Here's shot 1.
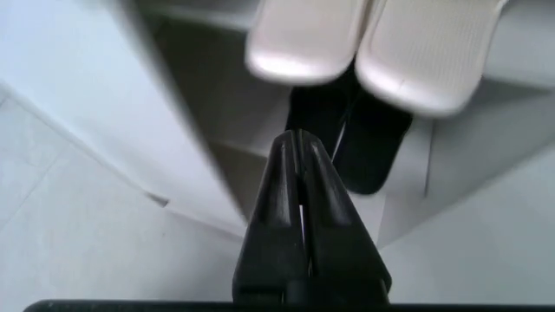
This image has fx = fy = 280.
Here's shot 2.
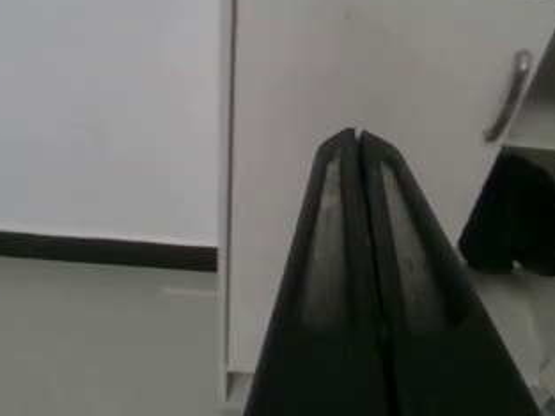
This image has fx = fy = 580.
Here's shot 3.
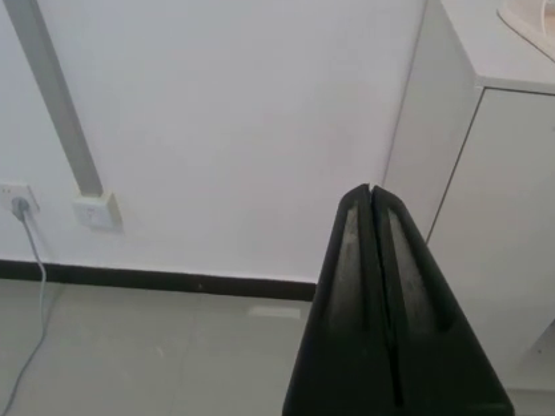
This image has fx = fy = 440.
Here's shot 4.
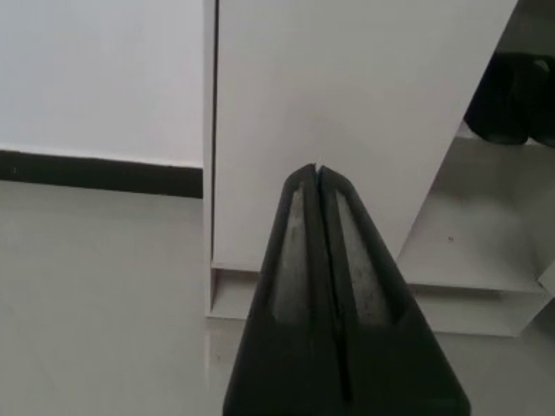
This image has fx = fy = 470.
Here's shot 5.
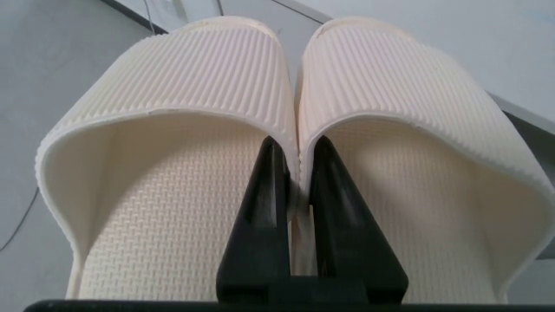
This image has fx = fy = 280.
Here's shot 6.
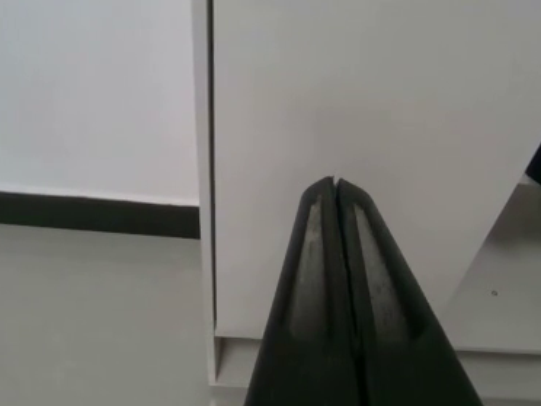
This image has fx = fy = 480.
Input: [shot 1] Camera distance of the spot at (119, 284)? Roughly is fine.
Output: Around 12 inches.
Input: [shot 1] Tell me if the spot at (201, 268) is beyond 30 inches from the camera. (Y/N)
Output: N.
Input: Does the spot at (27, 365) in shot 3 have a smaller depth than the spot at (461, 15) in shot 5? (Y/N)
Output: N.
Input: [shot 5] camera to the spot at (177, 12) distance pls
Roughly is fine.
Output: Around 12 inches.
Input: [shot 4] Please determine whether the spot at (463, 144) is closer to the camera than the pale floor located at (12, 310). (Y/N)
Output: N.
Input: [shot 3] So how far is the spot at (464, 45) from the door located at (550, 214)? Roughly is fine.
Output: Around 6 inches.
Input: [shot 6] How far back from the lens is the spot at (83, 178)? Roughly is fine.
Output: Around 21 inches.
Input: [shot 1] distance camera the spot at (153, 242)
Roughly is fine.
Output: Around 12 inches.
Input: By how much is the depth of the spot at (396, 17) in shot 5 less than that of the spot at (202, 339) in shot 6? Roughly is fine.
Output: 8 inches.
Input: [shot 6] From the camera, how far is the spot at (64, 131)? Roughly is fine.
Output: Around 19 inches.
